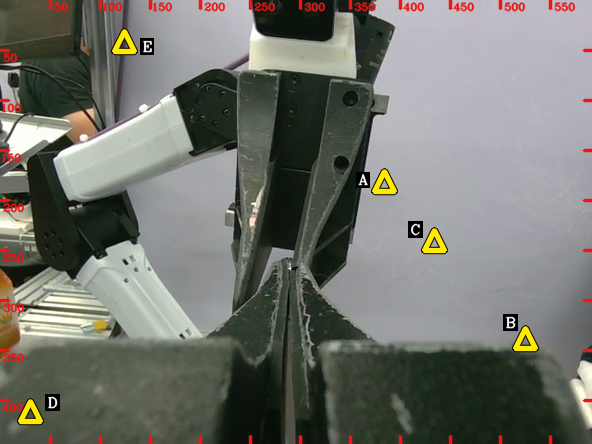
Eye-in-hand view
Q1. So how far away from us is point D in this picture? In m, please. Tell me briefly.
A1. 0.030 m, roughly.

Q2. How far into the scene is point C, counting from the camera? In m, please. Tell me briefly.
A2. It's 0.698 m away.

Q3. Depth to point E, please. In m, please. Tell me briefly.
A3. 0.618 m or so.

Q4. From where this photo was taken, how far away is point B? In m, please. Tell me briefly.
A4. Point B sits about 0.748 m away.

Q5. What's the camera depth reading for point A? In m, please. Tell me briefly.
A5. I'd say 0.672 m.

